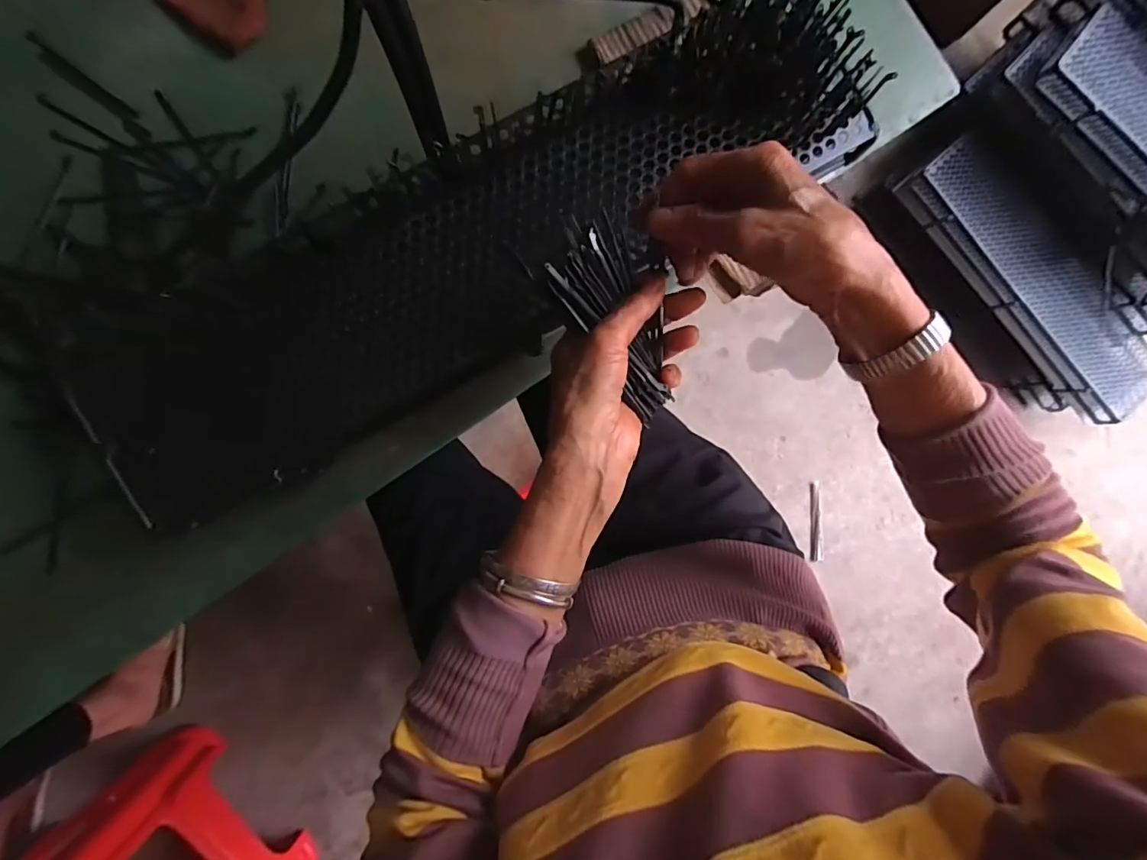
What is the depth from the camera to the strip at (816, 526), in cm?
107.2
